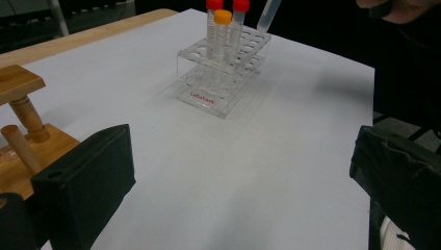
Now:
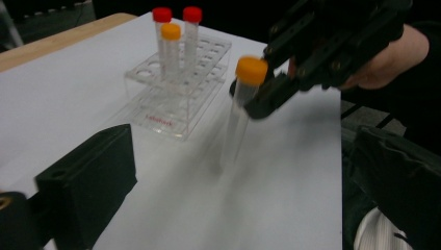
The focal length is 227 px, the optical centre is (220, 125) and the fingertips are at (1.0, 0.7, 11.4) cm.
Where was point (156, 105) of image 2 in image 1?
[200, 84]
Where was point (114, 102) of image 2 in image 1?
[162, 81]
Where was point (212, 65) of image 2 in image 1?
[253, 53]
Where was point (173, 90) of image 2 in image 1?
[220, 68]
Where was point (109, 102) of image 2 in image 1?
[157, 81]
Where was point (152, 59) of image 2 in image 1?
[200, 43]
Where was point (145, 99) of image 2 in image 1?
[191, 78]
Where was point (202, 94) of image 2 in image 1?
[241, 79]
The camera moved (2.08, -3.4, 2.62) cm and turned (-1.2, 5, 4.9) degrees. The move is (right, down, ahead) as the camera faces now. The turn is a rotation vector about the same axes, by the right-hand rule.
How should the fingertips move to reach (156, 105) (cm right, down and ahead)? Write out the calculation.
Match in image 1: (200, 84)
Lens distortion: small
Without the rotation = (200, 84) rotated by (1.2, -5, -4.9) degrees = (176, 81)
Parallax in y = 81 - 105 = -24 px
Pixels from centre = 81 - 125 = -44 px
Depth = (focal length * move down - pixels from centre * move ahead) / parallax = (227 * (-3.4) - (-44) * 2.62) / (-24) = (-771.8 - (-115.28)) / (-24) = -656.52 / (-24) = 27.4 cm
Right of the camera = (x - centre x) * depth / focal length = (156 - 220) * 27.4 / 227 = -7.7 cm
Down from the camera = (y - centre y) * depth / focal length = (105 - 125) * 27.4 / 227 = -2.4 cm
Offset = (right, down, depth) - fingertips = (-7.7, -2.4, 27.4) - (1.0, 0.7, 11.4) = (-8.7, -3.1, 16.0) cm
Would closing now pinch that exact spot? no
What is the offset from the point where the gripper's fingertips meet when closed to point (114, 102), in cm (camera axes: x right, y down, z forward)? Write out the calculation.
Match in image 1: (162, 81)
Lens distortion: small
Without the rotation = (162, 81) rotated by (1.2, -5, -4.9) degrees = (136, 81)
Parallax in x = 136 - 114 = 22 px
Pixels from centre = 136 - 220 = -84 px
Depth = (focal length * move right - pixels from centre * move ahead) / parallax = (227 * 2.08 - (-84) * 2.62) / 22 = (472.16 - (-220.08)) / 22 = 692.24 / 22 = 31.5 cm
Right of the camera = (x - centre x) * depth / focal length = (114 - 220) * 31.5 / 227 = -14.7 cm
Down from the camera = (y - centre y) * depth / focal length = (102 - 125) * 31.5 / 227 = -3.2 cm
Offset = (right, down, depth) - fingertips = (-14.7, -3.2, 31.5) - (1.0, 0.7, 11.4) = (-15.7, -3.9, 20.1) cm
Would closing now pinch that exact spot? no
